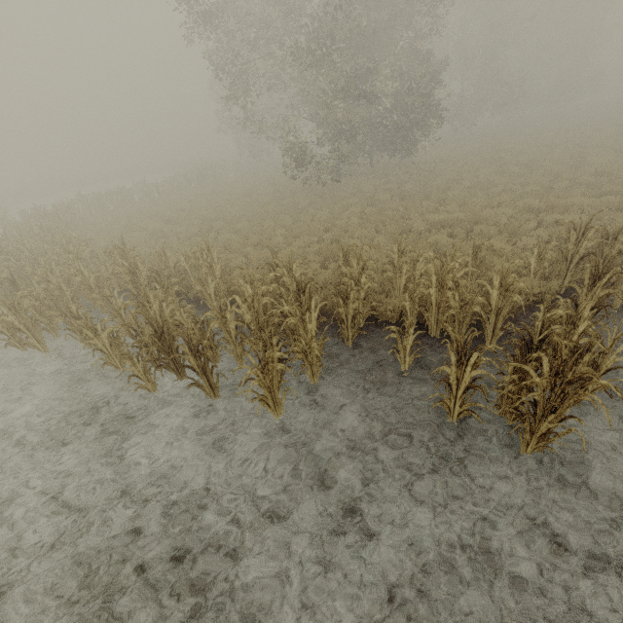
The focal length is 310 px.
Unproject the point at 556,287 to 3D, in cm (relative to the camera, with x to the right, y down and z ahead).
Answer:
(566, -55, 721)

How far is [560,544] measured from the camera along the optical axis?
12.1ft

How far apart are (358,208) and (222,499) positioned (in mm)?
14049

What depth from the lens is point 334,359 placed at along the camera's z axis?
6910 millimetres

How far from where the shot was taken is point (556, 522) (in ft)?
12.7

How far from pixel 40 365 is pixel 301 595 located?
8845 millimetres

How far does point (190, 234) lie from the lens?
1543 centimetres

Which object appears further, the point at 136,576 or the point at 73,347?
the point at 73,347

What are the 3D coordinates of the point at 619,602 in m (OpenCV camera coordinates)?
(3.20, 3.02, 3.23)

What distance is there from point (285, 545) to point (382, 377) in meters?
3.32

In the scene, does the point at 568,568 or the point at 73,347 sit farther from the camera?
the point at 73,347

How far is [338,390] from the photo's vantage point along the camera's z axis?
6145mm

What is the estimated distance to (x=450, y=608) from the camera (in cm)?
336

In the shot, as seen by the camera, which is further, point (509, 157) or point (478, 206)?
point (509, 157)

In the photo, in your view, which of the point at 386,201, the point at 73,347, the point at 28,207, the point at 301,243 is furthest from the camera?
the point at 28,207

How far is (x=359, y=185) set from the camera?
64.1ft

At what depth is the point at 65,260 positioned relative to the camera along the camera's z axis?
446 inches

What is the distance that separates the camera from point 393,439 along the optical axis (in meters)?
5.11

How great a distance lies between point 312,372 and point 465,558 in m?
3.51

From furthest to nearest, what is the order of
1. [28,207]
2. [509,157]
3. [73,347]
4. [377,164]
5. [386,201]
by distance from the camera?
[28,207] → [377,164] → [509,157] → [386,201] → [73,347]

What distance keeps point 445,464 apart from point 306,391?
2726 millimetres

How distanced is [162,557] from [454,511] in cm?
394
